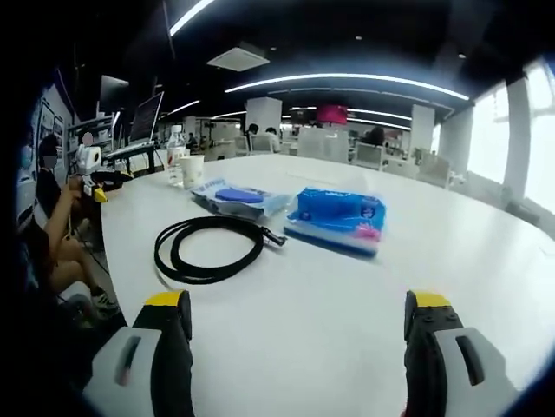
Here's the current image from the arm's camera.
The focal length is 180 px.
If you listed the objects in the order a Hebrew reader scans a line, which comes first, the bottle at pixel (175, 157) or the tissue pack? the tissue pack
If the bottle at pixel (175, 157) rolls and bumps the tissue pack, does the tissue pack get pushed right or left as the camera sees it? right
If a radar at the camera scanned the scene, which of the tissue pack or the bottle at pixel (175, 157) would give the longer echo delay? the bottle
